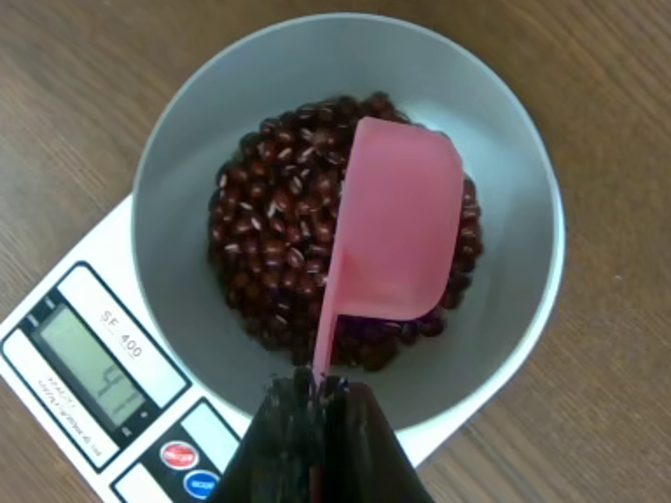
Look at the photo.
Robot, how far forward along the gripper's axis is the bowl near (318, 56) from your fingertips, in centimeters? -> 11.1 cm
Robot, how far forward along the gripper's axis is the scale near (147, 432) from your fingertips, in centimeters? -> 9.2 cm
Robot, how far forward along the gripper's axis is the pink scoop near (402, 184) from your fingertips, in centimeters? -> 3.3 cm
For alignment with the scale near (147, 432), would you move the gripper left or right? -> left
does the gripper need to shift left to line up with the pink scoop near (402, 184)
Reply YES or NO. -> NO
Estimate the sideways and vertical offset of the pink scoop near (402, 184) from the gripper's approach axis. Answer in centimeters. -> right by 1.4 cm, up by 2.7 cm
